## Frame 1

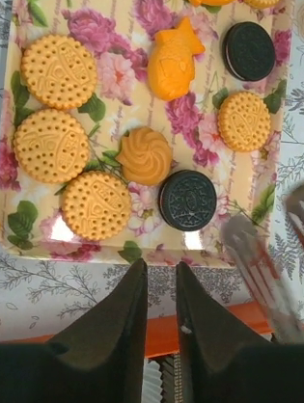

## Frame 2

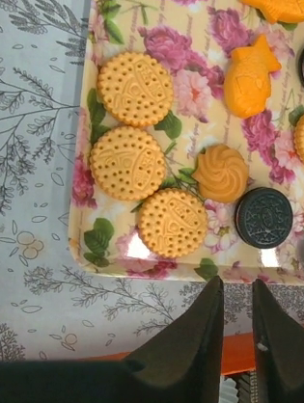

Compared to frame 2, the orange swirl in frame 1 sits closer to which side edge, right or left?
Left
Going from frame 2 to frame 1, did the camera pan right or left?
Right
